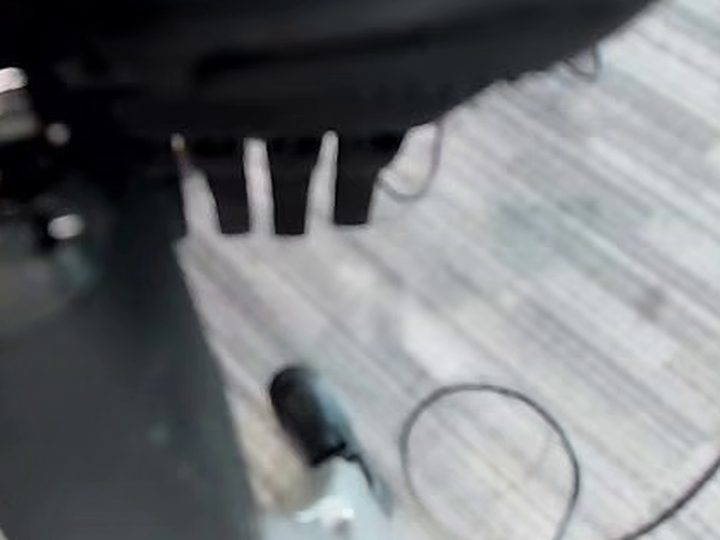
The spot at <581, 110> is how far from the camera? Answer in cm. 60.9 cm
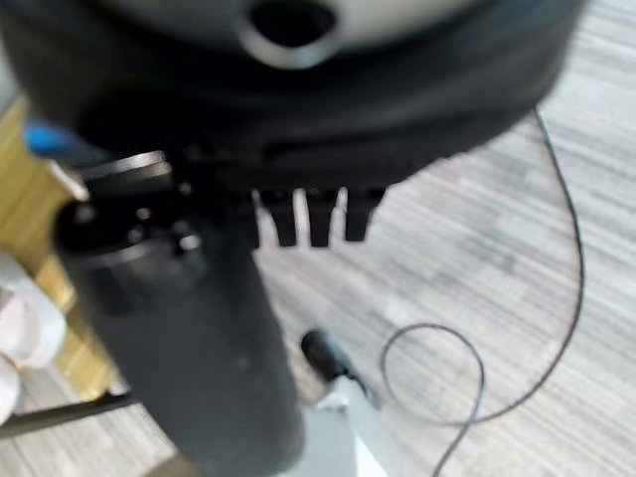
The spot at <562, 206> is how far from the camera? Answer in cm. 52.4 cm
